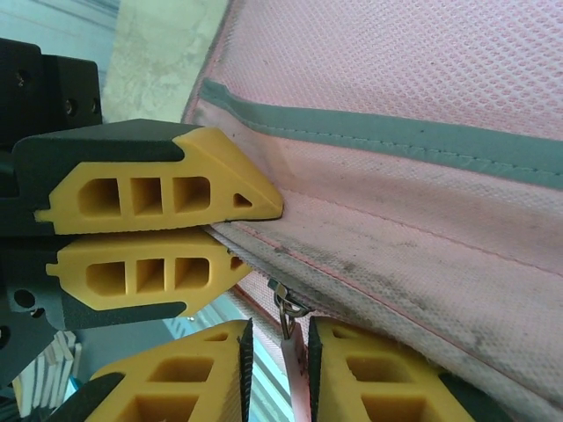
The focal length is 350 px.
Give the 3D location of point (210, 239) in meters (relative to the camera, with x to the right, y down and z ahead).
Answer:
(-0.021, 0.009, 0.104)

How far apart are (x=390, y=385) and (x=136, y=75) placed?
519mm

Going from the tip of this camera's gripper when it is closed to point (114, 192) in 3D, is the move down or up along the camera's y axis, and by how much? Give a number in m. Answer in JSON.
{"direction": "up", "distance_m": 0.038}

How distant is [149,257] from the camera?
98 mm

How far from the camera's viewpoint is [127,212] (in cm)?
9.2

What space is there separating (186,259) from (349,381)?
0.064 metres

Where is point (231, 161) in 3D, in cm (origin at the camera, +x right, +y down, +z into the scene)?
(-1.4, -1.4, 10.1)

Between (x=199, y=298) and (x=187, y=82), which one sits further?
(x=187, y=82)

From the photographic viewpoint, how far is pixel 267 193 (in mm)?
106

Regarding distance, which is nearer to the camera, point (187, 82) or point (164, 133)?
point (164, 133)

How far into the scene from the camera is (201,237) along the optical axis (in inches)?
4.09

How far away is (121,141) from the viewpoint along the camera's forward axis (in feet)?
0.281

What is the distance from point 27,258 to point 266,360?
0.258 meters

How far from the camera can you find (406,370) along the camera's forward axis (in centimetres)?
6.7

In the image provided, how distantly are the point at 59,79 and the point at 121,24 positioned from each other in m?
0.482

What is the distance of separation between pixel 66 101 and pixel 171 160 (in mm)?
62

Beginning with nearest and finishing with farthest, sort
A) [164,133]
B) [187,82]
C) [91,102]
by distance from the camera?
[164,133] < [91,102] < [187,82]

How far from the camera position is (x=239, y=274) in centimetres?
10.8

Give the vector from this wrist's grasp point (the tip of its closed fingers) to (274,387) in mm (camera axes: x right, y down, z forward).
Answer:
(-5, 125, 212)

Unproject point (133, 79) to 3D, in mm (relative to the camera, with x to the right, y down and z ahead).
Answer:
(-207, -183, 487)

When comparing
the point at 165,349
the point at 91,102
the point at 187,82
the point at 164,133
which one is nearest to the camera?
the point at 165,349

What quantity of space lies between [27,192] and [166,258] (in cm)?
3.8

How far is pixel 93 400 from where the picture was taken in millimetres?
56

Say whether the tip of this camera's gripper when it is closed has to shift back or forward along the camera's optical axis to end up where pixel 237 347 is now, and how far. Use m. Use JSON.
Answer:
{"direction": "back", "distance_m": 0.020}

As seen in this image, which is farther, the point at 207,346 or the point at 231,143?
the point at 231,143

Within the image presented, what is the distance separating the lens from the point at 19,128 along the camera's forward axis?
0.110 m

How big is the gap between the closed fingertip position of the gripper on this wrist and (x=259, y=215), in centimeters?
3.4
